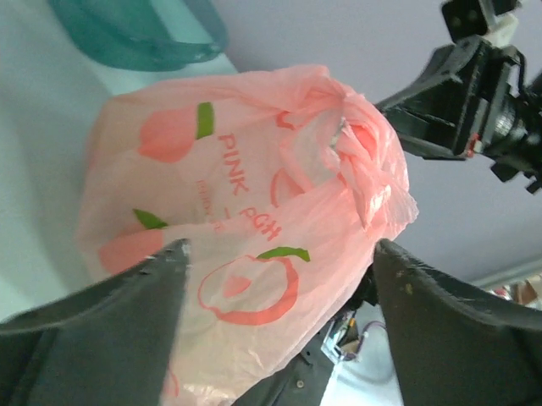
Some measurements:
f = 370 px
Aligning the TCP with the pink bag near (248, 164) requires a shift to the left.
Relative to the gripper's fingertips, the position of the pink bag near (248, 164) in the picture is higher.
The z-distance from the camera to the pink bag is 325 mm.
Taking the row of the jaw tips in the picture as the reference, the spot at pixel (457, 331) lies below it.
